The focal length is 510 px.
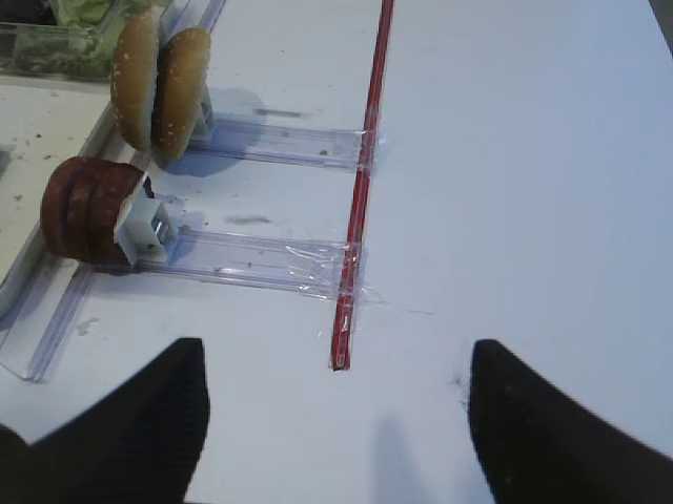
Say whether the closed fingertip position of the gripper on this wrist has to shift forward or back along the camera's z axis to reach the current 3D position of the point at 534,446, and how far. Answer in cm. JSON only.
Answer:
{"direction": "back", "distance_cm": 3.4}

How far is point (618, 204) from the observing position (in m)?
0.37

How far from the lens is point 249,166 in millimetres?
385

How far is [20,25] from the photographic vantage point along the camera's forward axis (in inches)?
15.83

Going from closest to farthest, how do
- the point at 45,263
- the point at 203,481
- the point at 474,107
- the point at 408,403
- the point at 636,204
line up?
the point at 203,481 → the point at 408,403 → the point at 45,263 → the point at 636,204 → the point at 474,107

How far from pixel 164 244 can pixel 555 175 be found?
28.2 centimetres

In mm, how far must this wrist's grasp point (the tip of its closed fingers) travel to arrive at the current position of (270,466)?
170

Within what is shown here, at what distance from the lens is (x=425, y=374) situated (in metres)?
0.29

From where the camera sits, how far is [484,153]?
0.40m

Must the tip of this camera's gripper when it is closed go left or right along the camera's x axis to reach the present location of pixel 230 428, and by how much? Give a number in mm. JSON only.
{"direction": "left", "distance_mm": 57}

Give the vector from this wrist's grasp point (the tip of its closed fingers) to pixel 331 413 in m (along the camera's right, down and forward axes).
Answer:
(-0.004, 0.063, 0.160)

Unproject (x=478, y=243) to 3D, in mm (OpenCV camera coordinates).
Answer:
(95, 5, 348)

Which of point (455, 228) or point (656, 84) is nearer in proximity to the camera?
point (455, 228)

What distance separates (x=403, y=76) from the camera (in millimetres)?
452

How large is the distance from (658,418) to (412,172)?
21.5 centimetres

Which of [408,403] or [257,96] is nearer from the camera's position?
[408,403]

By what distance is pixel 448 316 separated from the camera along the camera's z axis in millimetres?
315

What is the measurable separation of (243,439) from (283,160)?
0.20 m

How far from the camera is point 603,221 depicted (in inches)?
14.18

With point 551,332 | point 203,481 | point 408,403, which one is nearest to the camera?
point 203,481

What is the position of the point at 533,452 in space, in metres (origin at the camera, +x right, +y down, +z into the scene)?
(0.032, 0.036, 0.086)

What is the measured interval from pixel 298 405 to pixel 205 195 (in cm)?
16.6

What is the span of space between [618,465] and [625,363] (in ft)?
0.87

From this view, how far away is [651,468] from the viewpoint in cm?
6.9

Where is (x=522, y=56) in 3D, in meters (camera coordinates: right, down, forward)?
(0.167, -0.164, 0.471)

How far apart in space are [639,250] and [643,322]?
0.06 meters

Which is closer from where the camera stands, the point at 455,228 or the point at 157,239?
the point at 157,239
